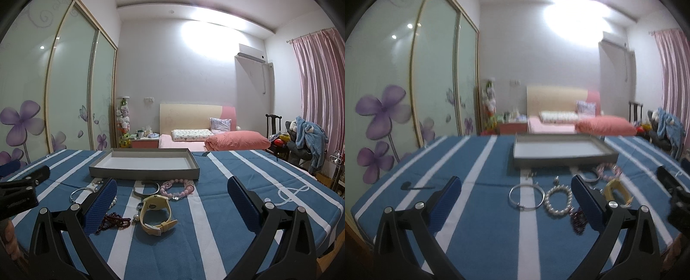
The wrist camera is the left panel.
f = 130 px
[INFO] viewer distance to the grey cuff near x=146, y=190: 30.7 cm
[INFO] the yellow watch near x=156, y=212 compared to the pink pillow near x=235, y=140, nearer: the yellow watch
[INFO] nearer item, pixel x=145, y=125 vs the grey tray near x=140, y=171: the grey tray near x=140, y=171
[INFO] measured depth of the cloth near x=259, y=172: 37.1 cm
